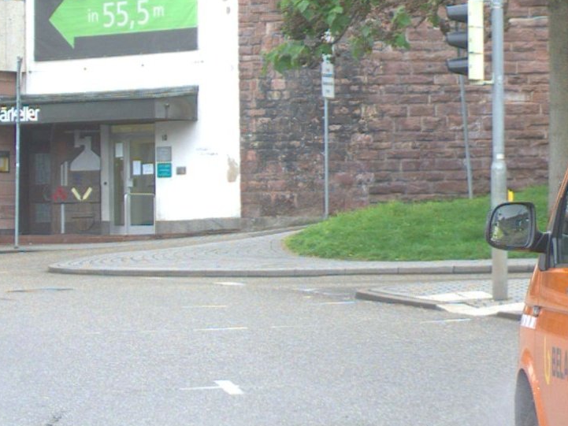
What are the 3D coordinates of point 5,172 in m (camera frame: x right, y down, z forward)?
(-6.06, -0.87, 58.83)

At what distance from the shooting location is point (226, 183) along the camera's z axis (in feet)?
184

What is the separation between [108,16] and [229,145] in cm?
444

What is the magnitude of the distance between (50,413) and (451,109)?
36.5 m

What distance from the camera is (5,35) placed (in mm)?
58487

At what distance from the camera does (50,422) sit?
674 inches

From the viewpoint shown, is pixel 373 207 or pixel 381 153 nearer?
pixel 373 207

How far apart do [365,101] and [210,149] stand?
13.4ft

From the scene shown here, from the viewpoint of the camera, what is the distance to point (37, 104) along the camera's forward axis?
53.2 m

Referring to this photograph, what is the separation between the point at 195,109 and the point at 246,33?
1.89 m

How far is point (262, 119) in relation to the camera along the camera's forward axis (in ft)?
182

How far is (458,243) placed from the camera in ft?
129

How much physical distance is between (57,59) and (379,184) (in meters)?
9.17

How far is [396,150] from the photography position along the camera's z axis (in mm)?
53739

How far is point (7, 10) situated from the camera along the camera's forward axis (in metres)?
58.5

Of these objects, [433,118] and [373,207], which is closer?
[373,207]

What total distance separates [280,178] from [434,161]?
128 inches

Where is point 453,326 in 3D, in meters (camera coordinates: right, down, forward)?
(1.54, 1.02, 24.48)

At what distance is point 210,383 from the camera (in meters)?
19.3

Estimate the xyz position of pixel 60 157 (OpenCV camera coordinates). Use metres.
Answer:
(-4.95, -1.23, 59.72)
